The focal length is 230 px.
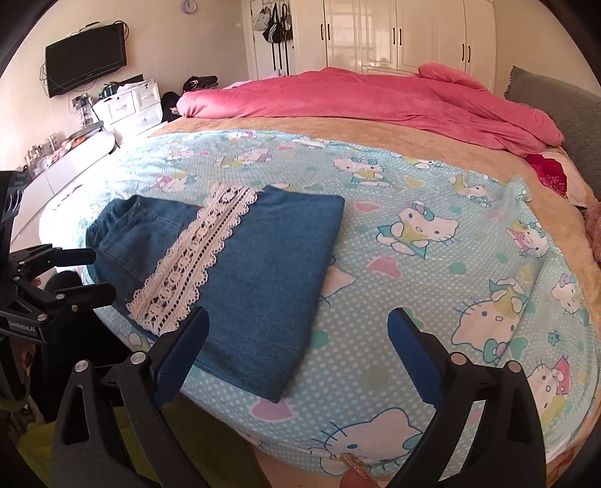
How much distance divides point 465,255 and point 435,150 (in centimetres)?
41.0

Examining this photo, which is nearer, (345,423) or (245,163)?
(345,423)

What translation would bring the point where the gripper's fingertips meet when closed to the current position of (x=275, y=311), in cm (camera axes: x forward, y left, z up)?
(5.5, 2.0, -1.7)

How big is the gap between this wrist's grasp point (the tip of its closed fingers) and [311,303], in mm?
60

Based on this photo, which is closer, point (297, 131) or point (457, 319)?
point (457, 319)

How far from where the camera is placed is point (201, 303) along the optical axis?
0.188m

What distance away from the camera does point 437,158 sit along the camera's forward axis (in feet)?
1.474

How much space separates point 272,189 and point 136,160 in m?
0.587

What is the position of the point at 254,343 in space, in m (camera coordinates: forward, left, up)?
(0.168, 0.035, -0.076)

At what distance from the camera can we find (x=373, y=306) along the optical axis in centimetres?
18.8

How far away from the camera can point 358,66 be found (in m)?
1.940

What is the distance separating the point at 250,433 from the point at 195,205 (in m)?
0.299

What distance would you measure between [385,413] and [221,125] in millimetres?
878

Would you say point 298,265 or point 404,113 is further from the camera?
point 404,113

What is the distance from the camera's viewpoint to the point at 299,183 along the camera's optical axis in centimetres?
35.7

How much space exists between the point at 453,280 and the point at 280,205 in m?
0.213

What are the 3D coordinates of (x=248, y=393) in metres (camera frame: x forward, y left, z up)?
(0.153, 0.039, -0.116)

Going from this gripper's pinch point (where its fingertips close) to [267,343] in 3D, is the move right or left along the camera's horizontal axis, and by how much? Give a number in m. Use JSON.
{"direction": "left", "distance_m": 0.025}

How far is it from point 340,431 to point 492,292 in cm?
20.2

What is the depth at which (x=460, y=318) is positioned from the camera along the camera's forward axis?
16.6 cm

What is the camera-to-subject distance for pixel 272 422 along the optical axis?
141mm

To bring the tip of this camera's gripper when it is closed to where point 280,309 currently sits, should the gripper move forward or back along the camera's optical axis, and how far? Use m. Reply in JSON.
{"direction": "forward", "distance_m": 0.057}

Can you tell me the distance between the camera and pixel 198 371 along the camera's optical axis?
0.166 m

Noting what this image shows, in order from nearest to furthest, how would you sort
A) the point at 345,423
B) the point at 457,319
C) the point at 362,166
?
the point at 345,423 → the point at 457,319 → the point at 362,166

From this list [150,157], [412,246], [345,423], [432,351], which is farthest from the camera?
[150,157]

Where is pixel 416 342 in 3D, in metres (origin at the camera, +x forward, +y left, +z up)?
(0.079, -0.047, -0.038)

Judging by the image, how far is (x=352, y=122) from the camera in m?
0.643
